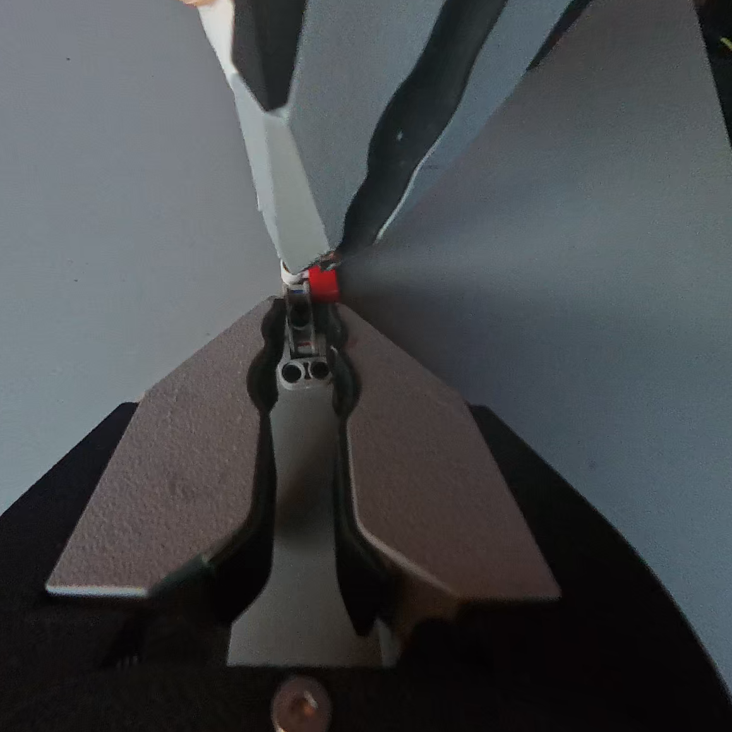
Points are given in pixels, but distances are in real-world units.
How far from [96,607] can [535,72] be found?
0.204m

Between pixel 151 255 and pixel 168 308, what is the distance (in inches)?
0.72

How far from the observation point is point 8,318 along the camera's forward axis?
0.139 meters

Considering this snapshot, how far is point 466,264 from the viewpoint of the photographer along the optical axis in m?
0.165

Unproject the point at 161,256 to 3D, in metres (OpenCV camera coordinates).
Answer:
(-0.065, -0.034, 0.150)

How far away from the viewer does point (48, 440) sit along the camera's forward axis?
13.4cm

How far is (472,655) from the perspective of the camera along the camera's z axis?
2.51 inches

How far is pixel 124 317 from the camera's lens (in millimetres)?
144

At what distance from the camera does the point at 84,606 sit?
0.197 feet

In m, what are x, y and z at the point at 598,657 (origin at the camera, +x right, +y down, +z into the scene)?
(0.025, 0.033, 0.062)

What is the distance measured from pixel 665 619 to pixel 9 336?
0.162m

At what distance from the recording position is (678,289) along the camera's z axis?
174mm

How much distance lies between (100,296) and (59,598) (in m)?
0.107

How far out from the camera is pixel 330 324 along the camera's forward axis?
124mm

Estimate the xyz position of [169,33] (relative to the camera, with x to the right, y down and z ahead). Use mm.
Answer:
(-70, -116, 167)

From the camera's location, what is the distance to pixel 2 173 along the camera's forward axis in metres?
0.147
